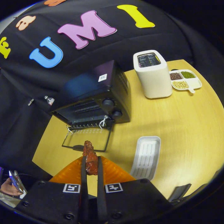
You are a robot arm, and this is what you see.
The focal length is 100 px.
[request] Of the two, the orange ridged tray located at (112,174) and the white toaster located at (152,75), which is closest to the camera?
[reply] The orange ridged tray.
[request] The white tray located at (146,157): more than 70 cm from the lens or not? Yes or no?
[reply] No.
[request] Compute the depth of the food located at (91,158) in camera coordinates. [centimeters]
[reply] 11.8 cm.
